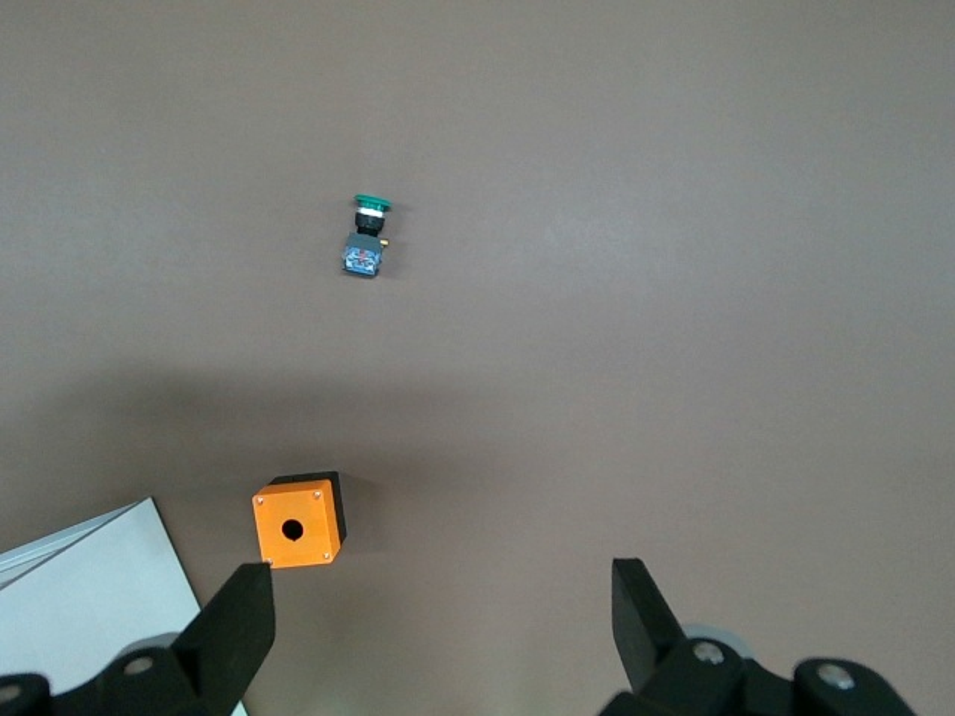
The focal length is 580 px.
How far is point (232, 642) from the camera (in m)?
0.125
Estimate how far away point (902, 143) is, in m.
0.590
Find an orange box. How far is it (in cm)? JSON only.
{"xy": [300, 515], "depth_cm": 57.9}
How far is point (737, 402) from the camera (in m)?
0.624
